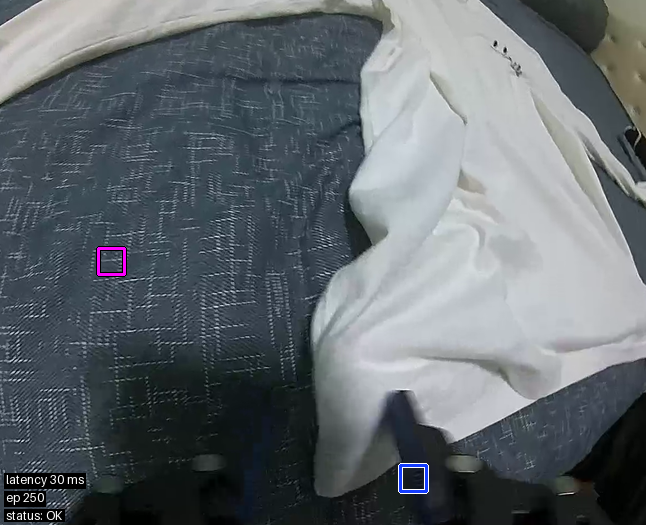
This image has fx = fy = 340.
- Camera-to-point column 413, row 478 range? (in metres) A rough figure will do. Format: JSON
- {"value_m": 0.07}
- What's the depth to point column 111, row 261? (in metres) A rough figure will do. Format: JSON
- {"value_m": 0.12}
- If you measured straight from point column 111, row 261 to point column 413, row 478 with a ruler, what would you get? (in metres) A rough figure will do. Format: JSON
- {"value_m": 0.13}
